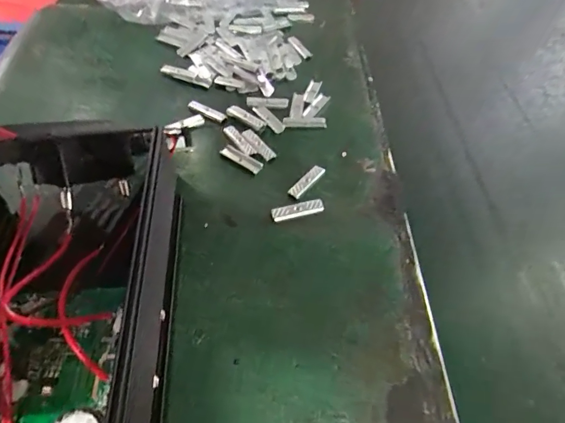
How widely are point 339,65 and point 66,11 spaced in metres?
0.25

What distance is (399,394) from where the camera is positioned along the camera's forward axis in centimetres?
16.9

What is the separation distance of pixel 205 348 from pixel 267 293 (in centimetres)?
4.0

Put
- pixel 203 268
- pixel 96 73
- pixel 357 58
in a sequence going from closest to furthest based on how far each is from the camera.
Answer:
1. pixel 203 268
2. pixel 96 73
3. pixel 357 58

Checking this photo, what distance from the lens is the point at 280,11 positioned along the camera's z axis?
0.37 meters

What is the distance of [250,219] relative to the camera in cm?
22.3

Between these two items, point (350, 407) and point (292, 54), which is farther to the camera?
point (292, 54)

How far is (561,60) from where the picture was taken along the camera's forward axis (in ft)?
2.66

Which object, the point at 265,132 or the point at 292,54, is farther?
the point at 292,54

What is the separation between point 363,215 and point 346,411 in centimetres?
10.5

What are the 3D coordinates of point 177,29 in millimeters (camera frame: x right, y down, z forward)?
(-90, -155, 332)

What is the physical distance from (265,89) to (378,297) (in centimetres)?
17.8

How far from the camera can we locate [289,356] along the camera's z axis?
7.07 inches

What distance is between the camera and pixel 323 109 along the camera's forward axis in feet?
0.93

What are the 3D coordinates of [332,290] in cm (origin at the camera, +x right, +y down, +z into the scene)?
(2.6, 4.1, 20.0)

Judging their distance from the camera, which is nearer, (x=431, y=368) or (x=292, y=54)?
(x=431, y=368)

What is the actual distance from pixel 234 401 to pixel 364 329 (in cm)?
6.8

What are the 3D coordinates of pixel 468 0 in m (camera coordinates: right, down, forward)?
(0.423, -0.481, 0.884)

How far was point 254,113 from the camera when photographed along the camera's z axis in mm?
278

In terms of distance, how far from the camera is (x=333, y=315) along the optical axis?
19.2 cm

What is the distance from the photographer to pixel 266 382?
17.2 centimetres

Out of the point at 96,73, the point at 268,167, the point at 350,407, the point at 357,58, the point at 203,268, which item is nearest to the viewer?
the point at 350,407

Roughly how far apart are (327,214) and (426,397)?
0.342ft
